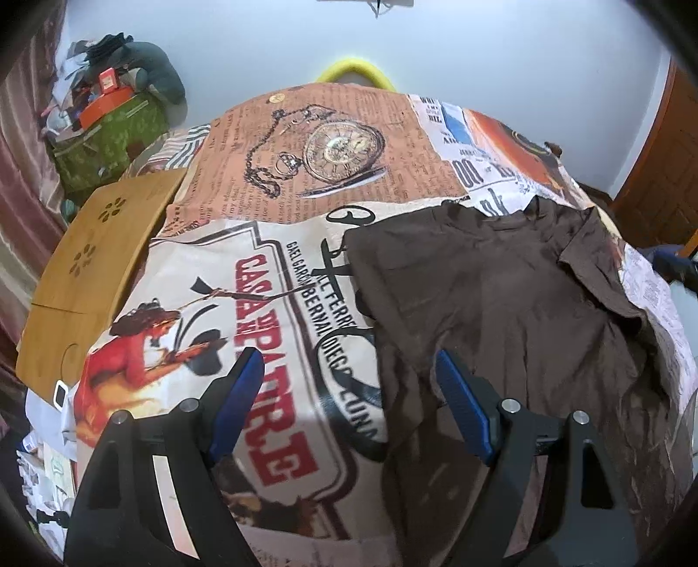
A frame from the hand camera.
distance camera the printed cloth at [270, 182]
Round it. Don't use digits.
Thirty-six centimetres

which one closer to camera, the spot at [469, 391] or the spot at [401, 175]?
The spot at [469, 391]

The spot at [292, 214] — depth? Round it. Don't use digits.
Thirty-four centimetres

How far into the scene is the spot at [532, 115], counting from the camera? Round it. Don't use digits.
One hundred three centimetres

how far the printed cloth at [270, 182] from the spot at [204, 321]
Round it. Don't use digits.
Twenty-three centimetres

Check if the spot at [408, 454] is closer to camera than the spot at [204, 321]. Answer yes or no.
Yes

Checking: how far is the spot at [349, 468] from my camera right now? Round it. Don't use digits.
Twelve centimetres

